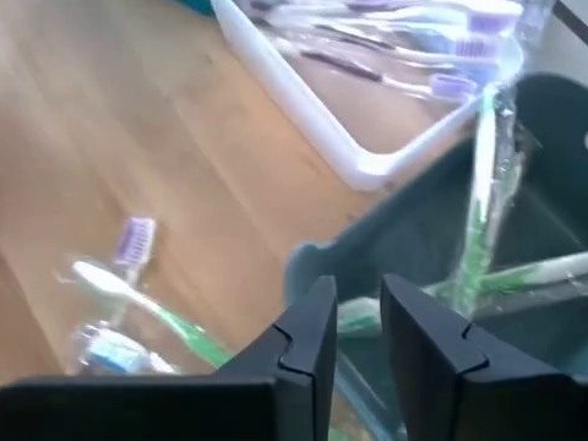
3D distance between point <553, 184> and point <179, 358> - 25.2 centimetres
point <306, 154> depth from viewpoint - 27.6 centimetres
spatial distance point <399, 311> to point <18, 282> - 24.8 centimetres
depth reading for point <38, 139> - 28.0 centimetres
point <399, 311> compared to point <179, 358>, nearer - point <399, 311>
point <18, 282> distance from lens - 24.8 centimetres
